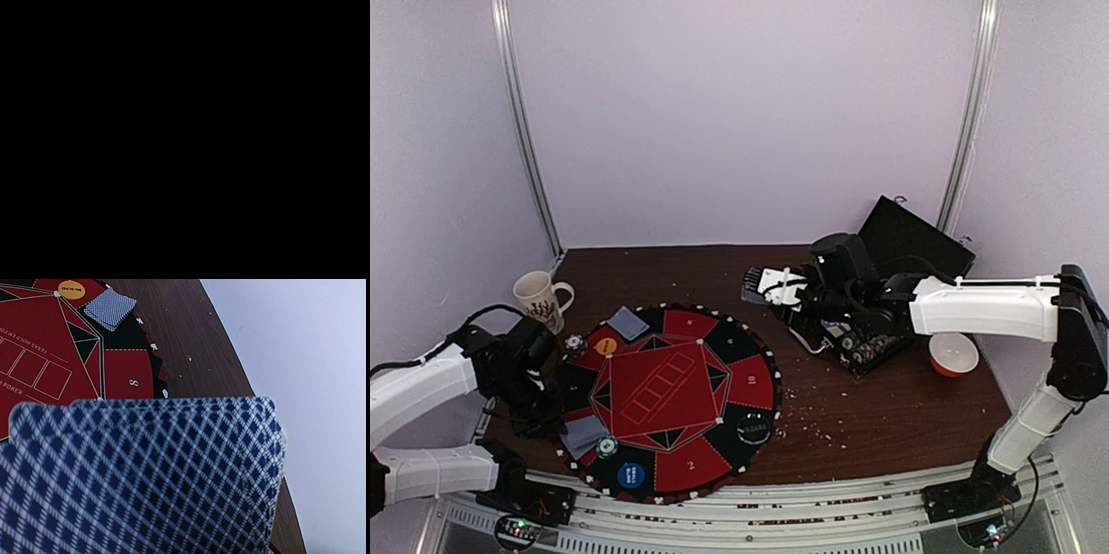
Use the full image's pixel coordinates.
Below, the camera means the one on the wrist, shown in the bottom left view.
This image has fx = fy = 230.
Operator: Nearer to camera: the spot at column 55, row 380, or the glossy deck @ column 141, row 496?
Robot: The glossy deck @ column 141, row 496 is the nearer one.
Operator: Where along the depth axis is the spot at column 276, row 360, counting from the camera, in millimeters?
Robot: It's 492 mm away.
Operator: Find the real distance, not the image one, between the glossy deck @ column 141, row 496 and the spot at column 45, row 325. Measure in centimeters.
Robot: Around 32.5 cm.
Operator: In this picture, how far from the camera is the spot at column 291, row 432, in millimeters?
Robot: The depth is 475 mm.
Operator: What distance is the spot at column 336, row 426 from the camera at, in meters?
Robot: The camera is 0.401 m from the spot at column 336, row 426.
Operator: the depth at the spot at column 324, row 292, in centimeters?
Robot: About 38.3 cm from the camera.
